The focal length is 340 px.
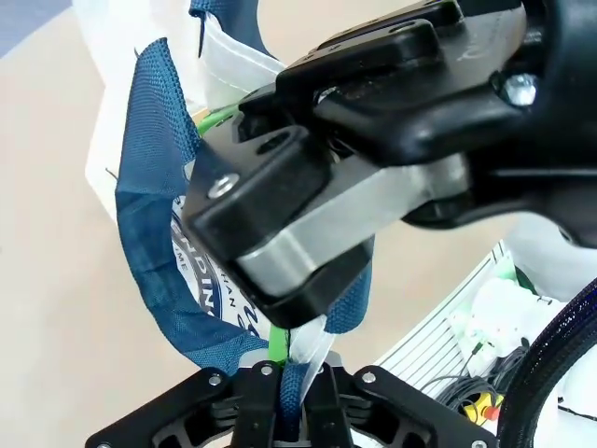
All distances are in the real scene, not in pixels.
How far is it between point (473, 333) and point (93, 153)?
30.14 inches

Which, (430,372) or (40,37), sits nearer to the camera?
(40,37)

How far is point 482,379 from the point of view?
2.343ft

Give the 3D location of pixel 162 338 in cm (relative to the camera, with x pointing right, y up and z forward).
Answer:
(-15.4, -12.4, 35.0)

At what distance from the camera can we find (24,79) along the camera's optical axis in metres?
0.263

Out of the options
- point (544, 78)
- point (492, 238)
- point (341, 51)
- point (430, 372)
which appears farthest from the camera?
point (430, 372)

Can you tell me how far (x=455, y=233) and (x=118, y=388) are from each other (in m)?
0.506

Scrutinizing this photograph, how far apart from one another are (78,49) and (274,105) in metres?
0.354

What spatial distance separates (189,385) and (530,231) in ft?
2.561

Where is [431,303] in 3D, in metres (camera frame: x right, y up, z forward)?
(0.198, -0.111, 0.467)

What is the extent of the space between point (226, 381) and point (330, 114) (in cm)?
8.2

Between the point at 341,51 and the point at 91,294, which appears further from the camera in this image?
the point at 91,294

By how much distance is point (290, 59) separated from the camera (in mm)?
364

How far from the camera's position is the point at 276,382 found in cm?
9.5

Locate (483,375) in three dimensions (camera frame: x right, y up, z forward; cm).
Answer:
(48.4, -38.3, 73.2)

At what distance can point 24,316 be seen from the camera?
0.292 meters

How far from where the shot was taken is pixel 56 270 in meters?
0.303

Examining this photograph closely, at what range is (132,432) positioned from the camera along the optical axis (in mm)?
69

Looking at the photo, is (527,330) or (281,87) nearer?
(281,87)

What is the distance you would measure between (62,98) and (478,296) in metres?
0.810

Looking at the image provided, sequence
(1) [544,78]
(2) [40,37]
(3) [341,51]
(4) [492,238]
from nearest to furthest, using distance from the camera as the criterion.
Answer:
(1) [544,78] → (3) [341,51] → (2) [40,37] → (4) [492,238]

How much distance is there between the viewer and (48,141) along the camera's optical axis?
11.25 inches

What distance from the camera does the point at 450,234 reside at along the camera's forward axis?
1.524 ft
